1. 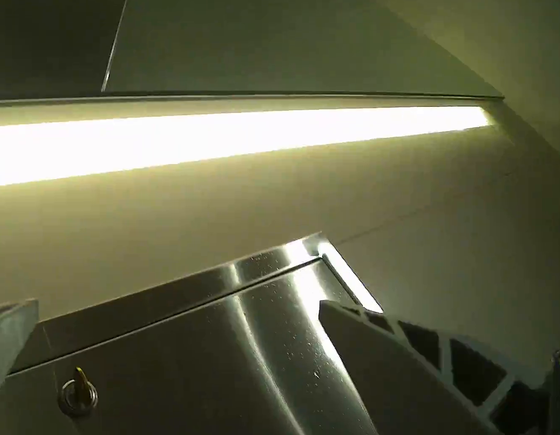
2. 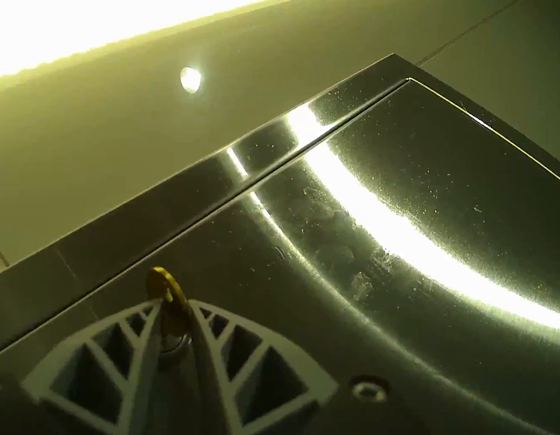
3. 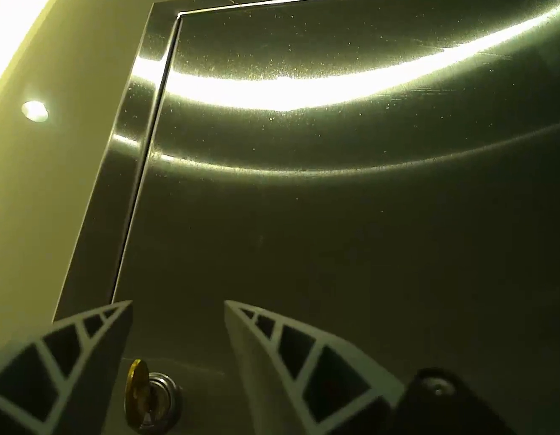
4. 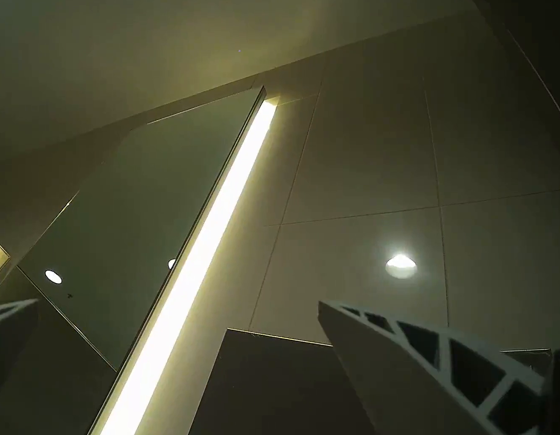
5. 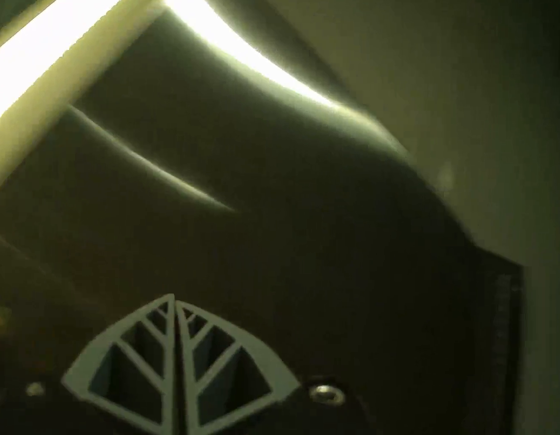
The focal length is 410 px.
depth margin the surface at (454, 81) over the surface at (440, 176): 10 cm
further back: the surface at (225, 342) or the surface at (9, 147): the surface at (9, 147)
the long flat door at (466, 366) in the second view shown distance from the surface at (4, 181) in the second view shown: 20 cm
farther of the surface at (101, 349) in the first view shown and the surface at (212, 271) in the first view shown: the surface at (212, 271) in the first view shown
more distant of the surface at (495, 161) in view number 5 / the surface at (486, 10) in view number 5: the surface at (486, 10) in view number 5
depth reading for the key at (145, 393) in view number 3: 14 cm
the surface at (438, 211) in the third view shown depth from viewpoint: 18 cm
